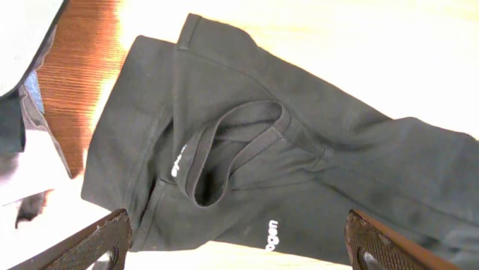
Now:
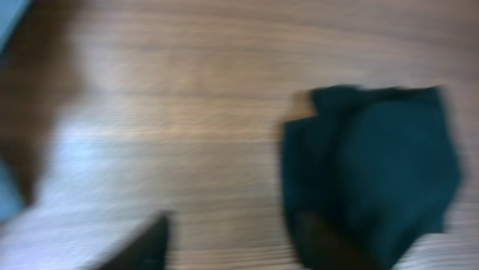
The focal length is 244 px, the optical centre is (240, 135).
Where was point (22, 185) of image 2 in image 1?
[70, 156]
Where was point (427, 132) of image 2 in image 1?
out of view
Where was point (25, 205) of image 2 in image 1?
[71, 175]
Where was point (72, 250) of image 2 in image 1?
hidden
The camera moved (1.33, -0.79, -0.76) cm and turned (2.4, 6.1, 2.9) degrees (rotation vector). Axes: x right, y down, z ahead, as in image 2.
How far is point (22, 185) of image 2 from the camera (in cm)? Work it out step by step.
In image 1: (70, 156)
Lens distortion: small
Corrected for the turn = (70, 156) rotated by (-2.4, -6.1, -2.9) degrees = (29, 179)
Disparity in x = 29 - 22 = 7 px, too small to triangulate
Depth ≈ 23.3 cm
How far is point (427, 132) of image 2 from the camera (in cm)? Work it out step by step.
In image 1: out of view, so can't triangulate
Depth ≈ 27.9 cm
